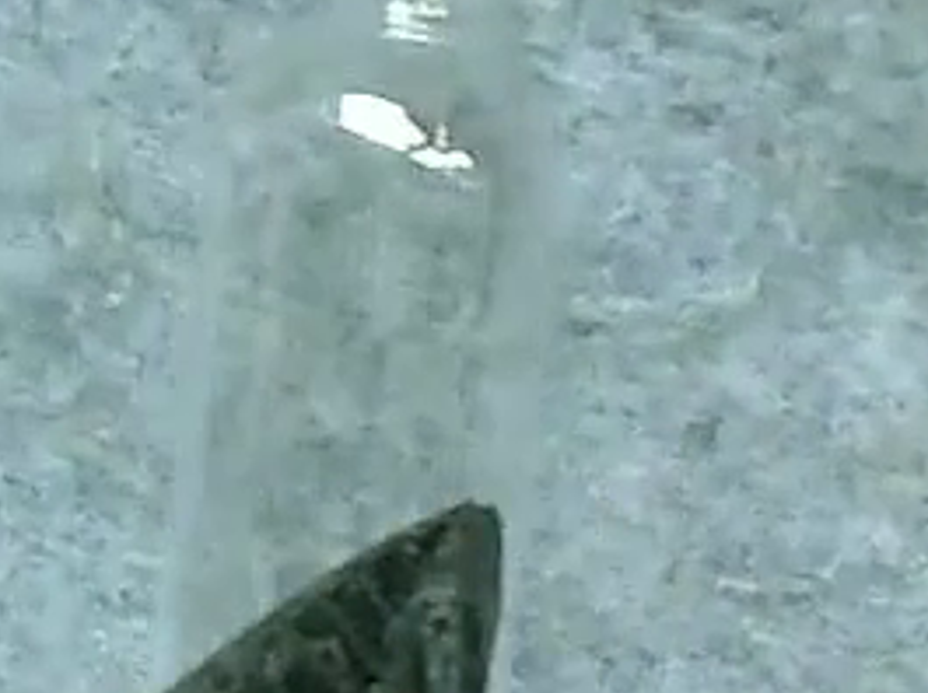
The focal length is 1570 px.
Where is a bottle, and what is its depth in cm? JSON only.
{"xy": [372, 313], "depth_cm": 20.7}
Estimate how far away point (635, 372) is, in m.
0.201
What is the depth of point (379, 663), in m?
0.104
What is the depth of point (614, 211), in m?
0.201
